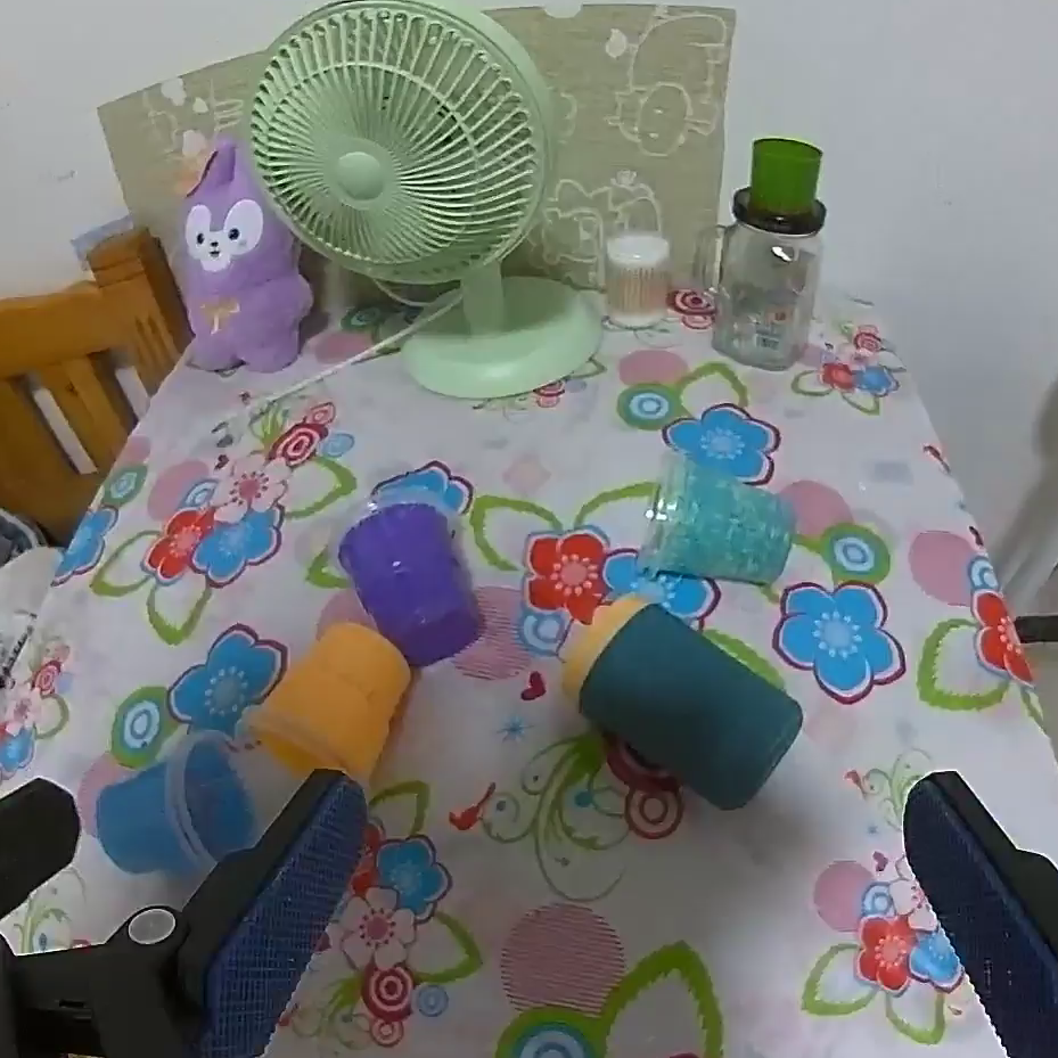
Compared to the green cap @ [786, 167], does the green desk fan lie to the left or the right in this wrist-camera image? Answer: left
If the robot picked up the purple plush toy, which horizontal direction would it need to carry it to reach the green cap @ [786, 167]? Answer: right
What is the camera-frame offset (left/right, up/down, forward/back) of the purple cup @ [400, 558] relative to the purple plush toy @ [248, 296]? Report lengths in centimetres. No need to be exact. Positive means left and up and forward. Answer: (-21, -24, -15)
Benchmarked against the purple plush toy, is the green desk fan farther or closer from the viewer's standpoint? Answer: closer
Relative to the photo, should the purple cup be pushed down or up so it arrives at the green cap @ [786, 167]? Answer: up
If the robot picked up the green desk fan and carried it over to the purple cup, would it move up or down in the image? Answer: down
